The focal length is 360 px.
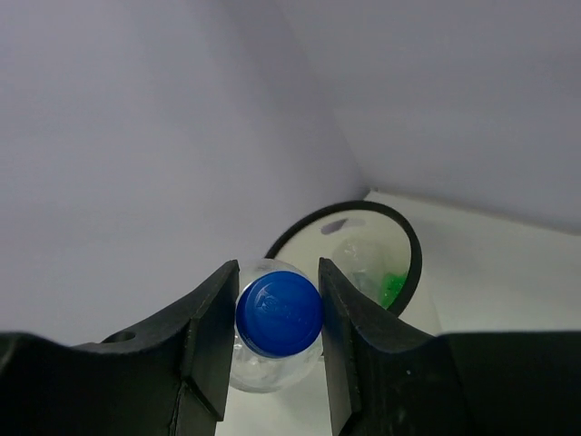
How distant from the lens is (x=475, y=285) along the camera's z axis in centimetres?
55.9

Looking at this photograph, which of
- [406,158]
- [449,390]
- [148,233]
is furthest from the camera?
[406,158]

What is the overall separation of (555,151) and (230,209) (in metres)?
0.50

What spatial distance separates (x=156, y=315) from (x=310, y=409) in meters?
0.53

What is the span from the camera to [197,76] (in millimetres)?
553

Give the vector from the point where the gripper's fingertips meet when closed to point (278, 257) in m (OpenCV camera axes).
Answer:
(-0.013, 0.028, 0.314)

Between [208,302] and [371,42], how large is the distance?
55.1 cm

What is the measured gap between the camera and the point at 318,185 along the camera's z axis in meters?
0.75

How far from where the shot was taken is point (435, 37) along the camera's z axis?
468mm

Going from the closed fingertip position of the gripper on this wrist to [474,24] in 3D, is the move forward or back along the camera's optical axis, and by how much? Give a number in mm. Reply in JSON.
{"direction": "forward", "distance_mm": 271}

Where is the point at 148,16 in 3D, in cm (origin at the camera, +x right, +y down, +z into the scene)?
(-20.0, -28.3, 49.3)

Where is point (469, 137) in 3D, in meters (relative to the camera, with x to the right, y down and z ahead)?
(0.275, -0.128, 0.552)

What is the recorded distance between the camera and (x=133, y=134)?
52.1 centimetres

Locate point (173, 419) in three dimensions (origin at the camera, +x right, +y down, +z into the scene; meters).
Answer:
(-0.023, 0.038, 0.068)

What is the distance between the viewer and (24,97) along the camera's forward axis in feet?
1.42

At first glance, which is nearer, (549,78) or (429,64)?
(549,78)

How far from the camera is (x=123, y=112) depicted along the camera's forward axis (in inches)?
19.90

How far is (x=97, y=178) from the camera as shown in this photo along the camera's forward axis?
506 mm

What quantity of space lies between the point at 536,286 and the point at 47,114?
707mm

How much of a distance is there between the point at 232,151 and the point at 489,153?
1.356 ft

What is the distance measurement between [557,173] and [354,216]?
0.986ft

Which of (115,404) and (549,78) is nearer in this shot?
(115,404)

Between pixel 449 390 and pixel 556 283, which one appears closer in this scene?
pixel 449 390

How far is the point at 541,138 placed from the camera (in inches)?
18.61

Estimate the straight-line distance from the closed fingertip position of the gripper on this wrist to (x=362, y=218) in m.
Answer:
0.32

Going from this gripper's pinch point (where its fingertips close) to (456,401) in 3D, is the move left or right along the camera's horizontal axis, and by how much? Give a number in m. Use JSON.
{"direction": "right", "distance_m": 0.020}

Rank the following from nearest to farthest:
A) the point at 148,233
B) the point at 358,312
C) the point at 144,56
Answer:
the point at 358,312 < the point at 144,56 < the point at 148,233
